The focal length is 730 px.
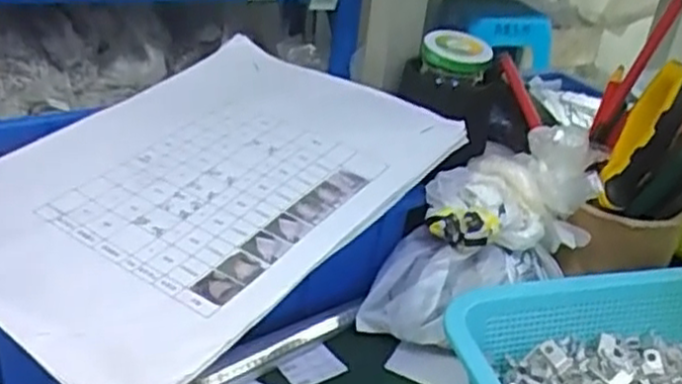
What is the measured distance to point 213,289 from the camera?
1.201 feet

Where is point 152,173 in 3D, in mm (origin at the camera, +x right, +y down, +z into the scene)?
(-115, -11, 447)

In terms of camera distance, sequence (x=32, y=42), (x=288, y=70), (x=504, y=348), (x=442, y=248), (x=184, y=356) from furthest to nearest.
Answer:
(x=32, y=42) → (x=288, y=70) → (x=442, y=248) → (x=504, y=348) → (x=184, y=356)

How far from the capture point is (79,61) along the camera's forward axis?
104.14 inches

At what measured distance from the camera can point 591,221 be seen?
1.577 feet

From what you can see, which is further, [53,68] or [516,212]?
[53,68]

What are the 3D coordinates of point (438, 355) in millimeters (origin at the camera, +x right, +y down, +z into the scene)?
(63, 106, 473)

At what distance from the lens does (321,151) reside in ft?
1.492

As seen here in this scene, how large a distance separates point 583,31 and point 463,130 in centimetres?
193.5

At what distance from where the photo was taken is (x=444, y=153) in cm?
45.8

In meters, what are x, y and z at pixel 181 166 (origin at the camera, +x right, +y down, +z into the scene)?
(-0.098, -0.015, 0.449)

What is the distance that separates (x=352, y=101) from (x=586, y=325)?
210 mm

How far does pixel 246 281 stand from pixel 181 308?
0.115ft

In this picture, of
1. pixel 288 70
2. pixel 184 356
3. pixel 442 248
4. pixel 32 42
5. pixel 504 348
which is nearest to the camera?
pixel 184 356

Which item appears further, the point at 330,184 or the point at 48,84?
the point at 48,84

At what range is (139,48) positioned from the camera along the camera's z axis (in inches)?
94.88

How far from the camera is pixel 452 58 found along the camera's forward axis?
483 millimetres

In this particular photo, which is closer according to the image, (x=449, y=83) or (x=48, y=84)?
(x=449, y=83)

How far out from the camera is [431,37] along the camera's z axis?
19.22 inches

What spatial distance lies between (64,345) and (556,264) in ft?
1.059

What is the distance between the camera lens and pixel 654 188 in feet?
1.520

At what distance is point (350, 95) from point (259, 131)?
2.84 inches

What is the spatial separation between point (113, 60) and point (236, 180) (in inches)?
84.95
